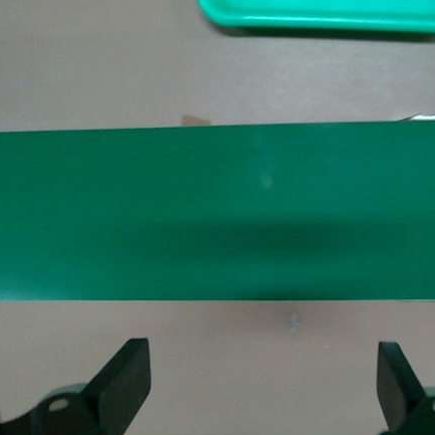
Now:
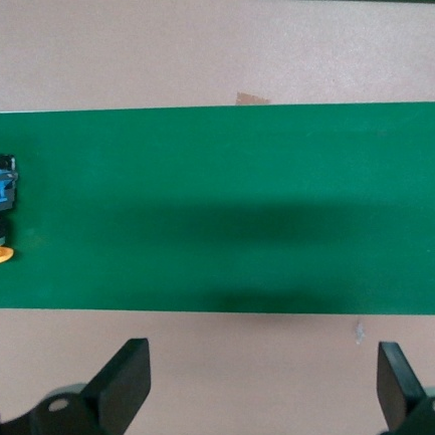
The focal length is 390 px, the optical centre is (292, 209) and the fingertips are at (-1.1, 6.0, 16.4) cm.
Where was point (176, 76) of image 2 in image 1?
[130, 101]
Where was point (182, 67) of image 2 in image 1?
[135, 93]
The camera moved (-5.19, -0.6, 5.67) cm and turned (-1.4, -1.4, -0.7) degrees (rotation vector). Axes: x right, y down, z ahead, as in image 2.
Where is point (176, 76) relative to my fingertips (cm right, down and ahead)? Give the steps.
Same point in image 1: (130, 101)
Lens distortion: small
Corrected for the turn = (130, 101) rotated by (1.4, 1.4, 0.7) degrees = (141, 90)
Parallax in x = 141 - 176 = -35 px
Pixels from centre = 141 - 292 = -151 px
Depth = (focal length * move right - pixels from centre * move ahead) / parallax = (390 * (-5.19) - (-151) * 5.67) / (-35) = (-2024.1 - (-856.17)) / (-35) = -1167.93 / (-35) = 33.4 cm
Right of the camera: about -10.1 cm
Down from the camera: about -11.4 cm
From the fingertips = (right, down, depth) - fingertips = (-10.1, -11.4, 33.4) - (-1.1, 6.0, 16.4) = (-9.0, -17.4, 17.0) cm
If I closed now, would that point be between the fingertips? no
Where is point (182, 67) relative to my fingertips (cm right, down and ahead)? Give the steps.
Same point in image 1: (135, 93)
Lens distortion: small
Corrected for the turn = (135, 93) rotated by (1.4, 1.4, 0.7) degrees = (146, 82)
Parallax in x = 146 - 182 = -36 px
Pixels from centre = 146 - 292 = -146 px
Depth = (focal length * move right - pixels from centre * move ahead) / parallax = (390 * (-5.19) - (-146) * 5.67) / (-36) = (-2024.1 - (-827.82)) / (-36) = -1196.28 / (-36) = 33.2 cm
Right of the camera: about -9.5 cm
Down from the camera: about -12.1 cm
From the fingertips = (right, down, depth) - fingertips = (-9.5, -12.1, 33.2) - (-1.1, 6.0, 16.4) = (-8.4, -18.1, 16.8) cm
If I closed now, would that point be between the fingertips? no
